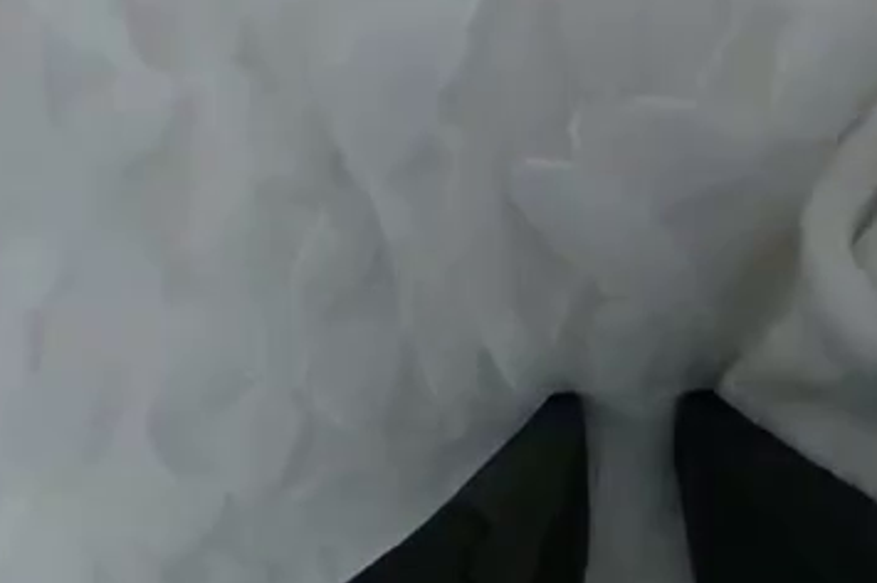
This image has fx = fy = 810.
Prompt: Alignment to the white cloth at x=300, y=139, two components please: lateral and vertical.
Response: Left: 4.9 cm, up: 3.4 cm.

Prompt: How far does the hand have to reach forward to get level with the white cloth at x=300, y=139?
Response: 2.1 cm.

